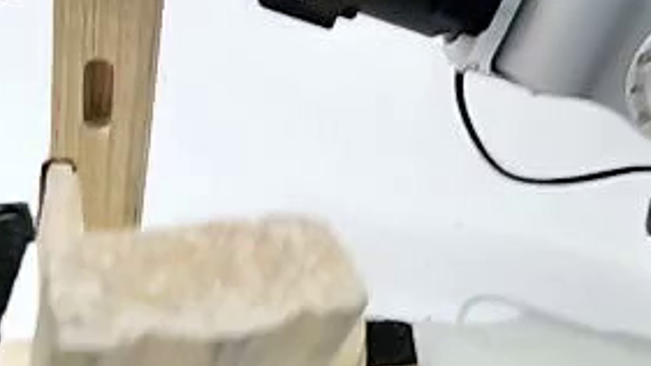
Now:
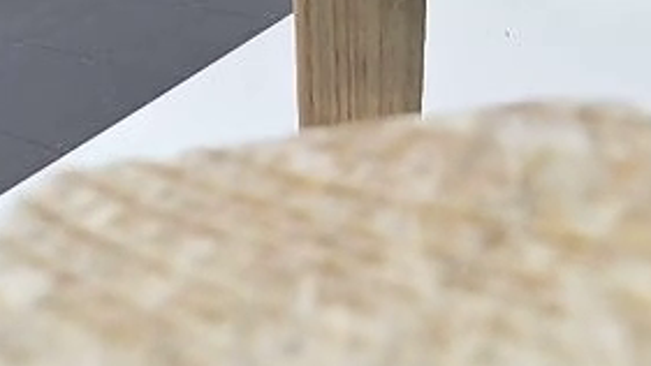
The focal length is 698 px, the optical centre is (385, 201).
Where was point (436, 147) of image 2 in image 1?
moved
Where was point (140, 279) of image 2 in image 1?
moved
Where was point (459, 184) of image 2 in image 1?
moved
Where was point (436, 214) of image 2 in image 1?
moved
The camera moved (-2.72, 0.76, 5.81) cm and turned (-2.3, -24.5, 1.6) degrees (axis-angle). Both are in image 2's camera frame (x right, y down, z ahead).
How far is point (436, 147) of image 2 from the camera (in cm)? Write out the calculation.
Match in image 1: it moved, so can't triangulate
Depth by eye ≈ 5.3 cm
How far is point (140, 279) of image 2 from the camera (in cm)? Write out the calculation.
Match in image 1: it moved, so can't triangulate
Depth by eye ≈ 4.8 cm
